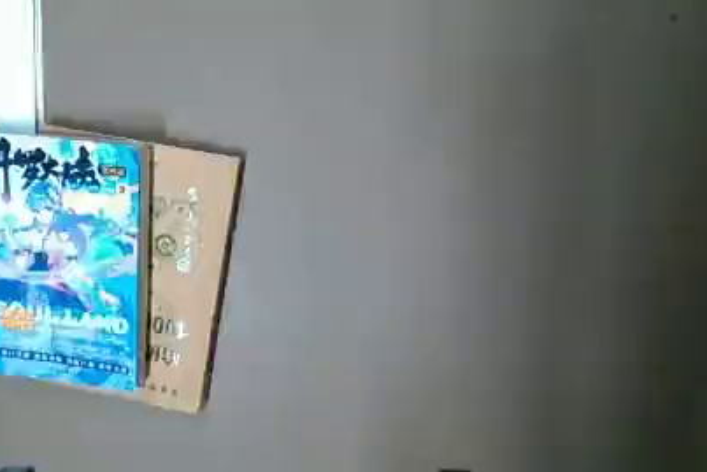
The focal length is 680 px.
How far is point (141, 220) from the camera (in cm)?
54.8
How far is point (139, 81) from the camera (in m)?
0.563
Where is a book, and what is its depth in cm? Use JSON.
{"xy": [60, 200], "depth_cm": 55.4}
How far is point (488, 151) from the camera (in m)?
0.545
